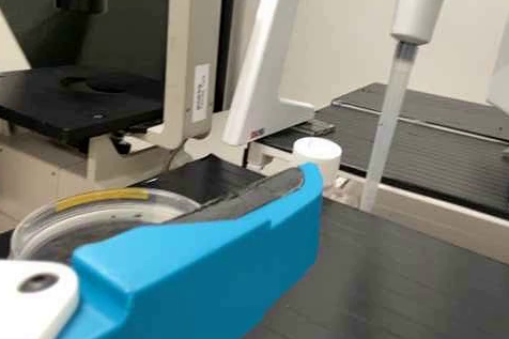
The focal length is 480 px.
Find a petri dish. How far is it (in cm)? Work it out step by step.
Pixel: (87, 217)
Opposite edges: (10, 254), (161, 190)
Span in pixels = √((161 − 10)² + (254 − 190)²) = 164 px
True span ≈ 8.5 cm
Depth = focal length × true span / span in pixels = 480 × 8.5 / 164 = 24.9 cm
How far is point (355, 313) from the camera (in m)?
0.239
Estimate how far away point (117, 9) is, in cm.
122.4
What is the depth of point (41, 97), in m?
0.440
